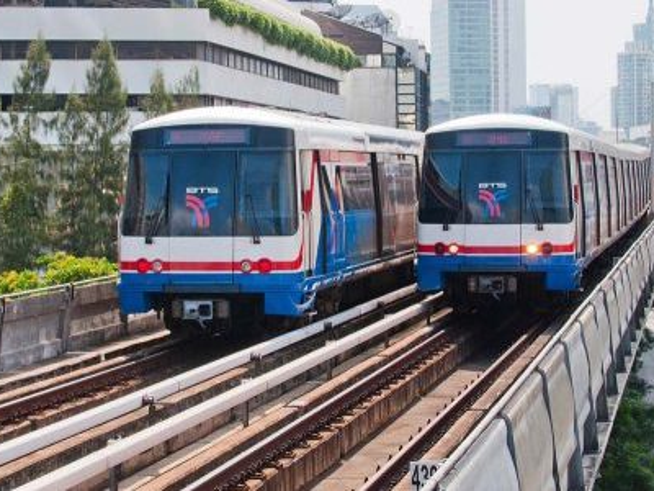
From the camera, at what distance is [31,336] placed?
19.3m

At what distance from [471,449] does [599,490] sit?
2574cm

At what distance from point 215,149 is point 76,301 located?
10.3ft

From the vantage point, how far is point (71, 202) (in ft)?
135

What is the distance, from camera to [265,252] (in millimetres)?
18938

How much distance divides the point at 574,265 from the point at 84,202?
844 inches

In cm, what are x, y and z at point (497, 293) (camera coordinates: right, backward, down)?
(254, -2248, 72)

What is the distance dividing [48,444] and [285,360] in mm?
7344

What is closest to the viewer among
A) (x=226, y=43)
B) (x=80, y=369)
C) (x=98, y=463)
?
(x=98, y=463)

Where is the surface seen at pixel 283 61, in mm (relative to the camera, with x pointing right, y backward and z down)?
(-2014, -70704, -8564)

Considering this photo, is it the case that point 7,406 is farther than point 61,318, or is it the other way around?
point 61,318

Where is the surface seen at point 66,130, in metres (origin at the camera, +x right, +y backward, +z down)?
(-7.12, -41.73, -3.15)

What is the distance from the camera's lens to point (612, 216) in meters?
30.4

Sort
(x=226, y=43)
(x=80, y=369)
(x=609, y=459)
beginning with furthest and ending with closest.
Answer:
1. (x=226, y=43)
2. (x=609, y=459)
3. (x=80, y=369)

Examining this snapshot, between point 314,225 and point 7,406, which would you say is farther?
point 314,225

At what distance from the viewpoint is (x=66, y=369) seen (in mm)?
18363

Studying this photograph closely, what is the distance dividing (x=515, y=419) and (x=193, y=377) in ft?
19.0

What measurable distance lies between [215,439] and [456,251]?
816 centimetres

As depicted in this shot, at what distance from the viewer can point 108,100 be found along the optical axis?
4162 cm

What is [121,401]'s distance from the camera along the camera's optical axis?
43.3ft

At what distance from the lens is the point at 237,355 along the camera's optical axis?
1581 centimetres

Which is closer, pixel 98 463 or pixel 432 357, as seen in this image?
pixel 98 463

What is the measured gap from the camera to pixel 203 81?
59623mm
